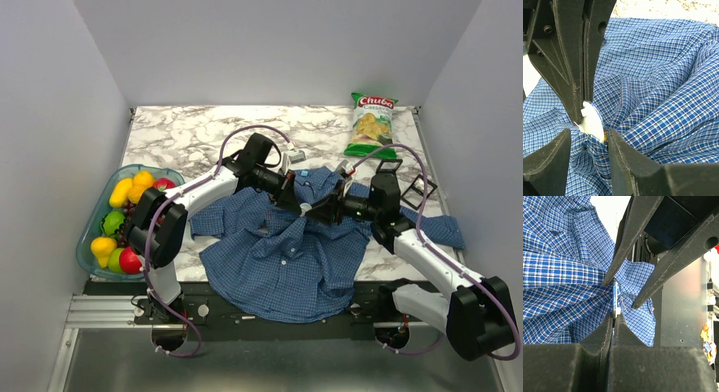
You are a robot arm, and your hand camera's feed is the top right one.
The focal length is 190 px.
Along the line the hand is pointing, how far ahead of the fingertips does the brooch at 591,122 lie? 0.7 centimetres from the fingertips.
